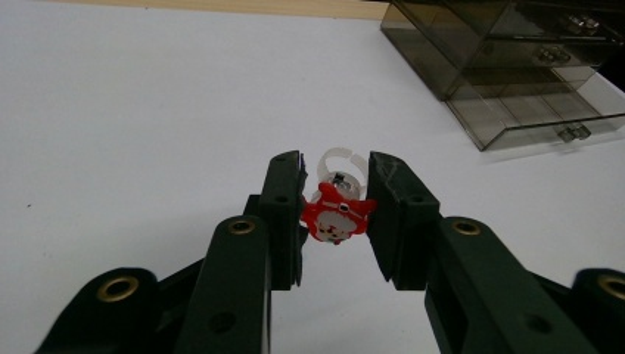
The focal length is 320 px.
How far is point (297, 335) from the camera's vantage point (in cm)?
16.0

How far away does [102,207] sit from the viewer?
17.6cm

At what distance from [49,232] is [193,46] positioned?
0.190m

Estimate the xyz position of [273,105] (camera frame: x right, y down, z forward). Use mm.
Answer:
(-32, -58, 259)

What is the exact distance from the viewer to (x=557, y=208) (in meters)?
0.265

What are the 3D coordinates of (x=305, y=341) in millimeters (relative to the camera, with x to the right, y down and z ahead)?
(-3, 82, 160)

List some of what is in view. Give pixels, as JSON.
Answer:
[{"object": "red toy ring", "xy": [338, 213]}, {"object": "open drawer", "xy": [531, 117]}]

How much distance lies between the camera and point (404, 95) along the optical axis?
1.026 feet

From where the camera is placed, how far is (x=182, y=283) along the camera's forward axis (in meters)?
0.069

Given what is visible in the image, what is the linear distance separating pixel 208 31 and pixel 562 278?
353 mm

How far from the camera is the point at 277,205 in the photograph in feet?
0.260

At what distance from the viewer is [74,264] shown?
156mm

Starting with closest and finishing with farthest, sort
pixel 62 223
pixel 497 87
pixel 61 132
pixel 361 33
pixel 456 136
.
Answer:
pixel 62 223, pixel 61 132, pixel 456 136, pixel 497 87, pixel 361 33

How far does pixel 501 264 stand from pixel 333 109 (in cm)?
22.6

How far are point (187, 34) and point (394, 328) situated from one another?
290mm

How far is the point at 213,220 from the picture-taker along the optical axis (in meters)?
0.187

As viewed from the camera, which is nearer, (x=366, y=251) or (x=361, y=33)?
(x=366, y=251)

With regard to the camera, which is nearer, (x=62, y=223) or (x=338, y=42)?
(x=62, y=223)
